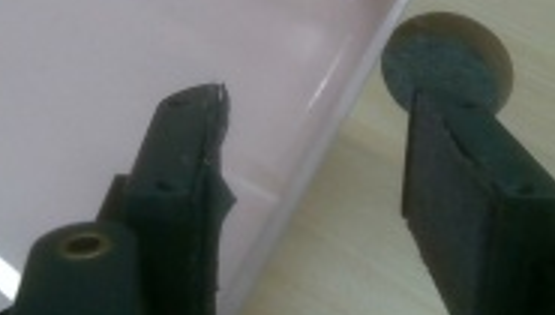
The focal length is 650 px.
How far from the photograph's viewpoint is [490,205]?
0.073 metres

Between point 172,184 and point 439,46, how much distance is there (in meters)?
0.208

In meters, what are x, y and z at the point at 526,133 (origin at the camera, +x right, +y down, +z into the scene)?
(0.092, -0.009, 0.244)

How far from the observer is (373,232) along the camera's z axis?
0.231 m

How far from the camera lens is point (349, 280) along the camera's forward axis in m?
0.225

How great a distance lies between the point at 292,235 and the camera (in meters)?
0.230

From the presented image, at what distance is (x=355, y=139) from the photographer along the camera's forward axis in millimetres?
242

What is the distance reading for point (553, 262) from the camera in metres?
0.073

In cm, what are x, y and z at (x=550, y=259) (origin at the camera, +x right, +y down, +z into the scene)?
(3.0, 1.1, 7.3)

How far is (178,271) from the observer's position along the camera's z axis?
0.076 m

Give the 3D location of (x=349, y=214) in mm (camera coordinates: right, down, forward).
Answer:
(25, 19, 233)

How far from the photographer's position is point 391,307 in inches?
8.76

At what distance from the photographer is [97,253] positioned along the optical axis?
6.9cm
